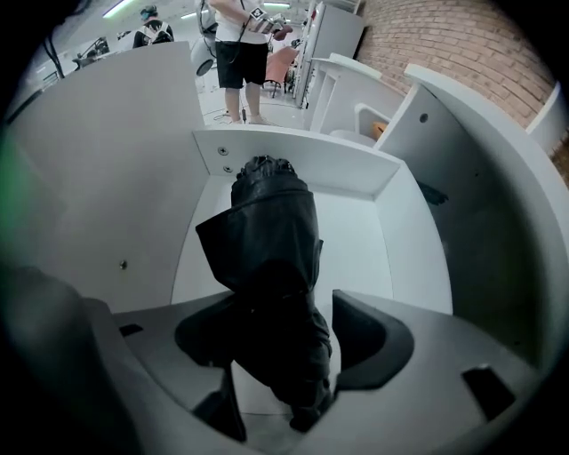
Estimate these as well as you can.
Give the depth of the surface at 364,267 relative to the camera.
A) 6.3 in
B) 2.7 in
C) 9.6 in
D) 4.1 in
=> A) 6.3 in
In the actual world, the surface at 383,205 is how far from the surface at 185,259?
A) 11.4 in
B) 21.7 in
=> A) 11.4 in
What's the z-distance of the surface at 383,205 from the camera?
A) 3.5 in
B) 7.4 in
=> B) 7.4 in
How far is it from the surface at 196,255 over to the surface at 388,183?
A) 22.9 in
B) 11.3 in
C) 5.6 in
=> B) 11.3 in
